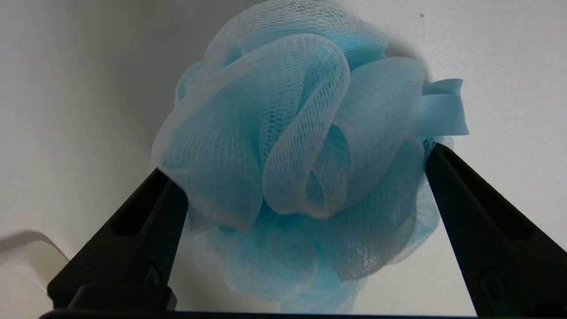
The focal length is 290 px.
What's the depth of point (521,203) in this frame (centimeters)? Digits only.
22.1

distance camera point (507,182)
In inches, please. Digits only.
8.4

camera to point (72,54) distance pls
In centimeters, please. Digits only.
17.3

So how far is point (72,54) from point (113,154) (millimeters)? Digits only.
66

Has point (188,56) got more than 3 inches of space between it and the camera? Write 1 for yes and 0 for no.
1

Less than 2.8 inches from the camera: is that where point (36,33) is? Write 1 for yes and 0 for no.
0

